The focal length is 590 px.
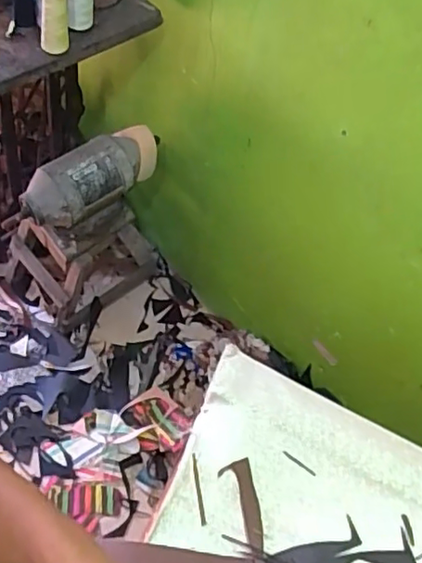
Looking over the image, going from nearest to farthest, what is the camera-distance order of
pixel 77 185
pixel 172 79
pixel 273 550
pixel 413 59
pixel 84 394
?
pixel 273 550, pixel 413 59, pixel 77 185, pixel 172 79, pixel 84 394

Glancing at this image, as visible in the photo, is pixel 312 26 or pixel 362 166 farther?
pixel 362 166

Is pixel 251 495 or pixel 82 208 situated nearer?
pixel 251 495

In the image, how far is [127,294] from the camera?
61.50 inches

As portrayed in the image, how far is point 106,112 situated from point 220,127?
0.42m

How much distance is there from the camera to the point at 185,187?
140.1 centimetres

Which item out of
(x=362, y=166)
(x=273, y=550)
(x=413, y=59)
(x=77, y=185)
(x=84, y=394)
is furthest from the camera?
(x=84, y=394)

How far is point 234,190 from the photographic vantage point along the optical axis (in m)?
1.25

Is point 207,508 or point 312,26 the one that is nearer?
point 207,508

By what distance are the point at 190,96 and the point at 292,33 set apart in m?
0.34

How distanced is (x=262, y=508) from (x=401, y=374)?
24.02 inches

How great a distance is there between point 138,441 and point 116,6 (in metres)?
0.92

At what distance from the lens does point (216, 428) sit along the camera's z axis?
0.65m

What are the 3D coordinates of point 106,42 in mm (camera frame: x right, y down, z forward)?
(-178, -409, 956)

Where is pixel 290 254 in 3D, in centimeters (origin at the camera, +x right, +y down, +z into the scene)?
(16.1, -6.0, 125.3)

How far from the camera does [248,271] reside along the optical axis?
1.42 meters

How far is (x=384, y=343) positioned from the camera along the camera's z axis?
1.16 metres

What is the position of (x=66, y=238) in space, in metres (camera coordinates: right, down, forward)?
(-0.302, -0.090, 1.195)

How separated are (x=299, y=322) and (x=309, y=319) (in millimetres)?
39

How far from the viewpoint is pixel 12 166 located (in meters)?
1.46

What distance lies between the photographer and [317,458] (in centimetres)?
64.5

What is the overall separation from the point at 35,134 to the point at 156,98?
0.988 feet

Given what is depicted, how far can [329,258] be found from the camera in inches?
46.16
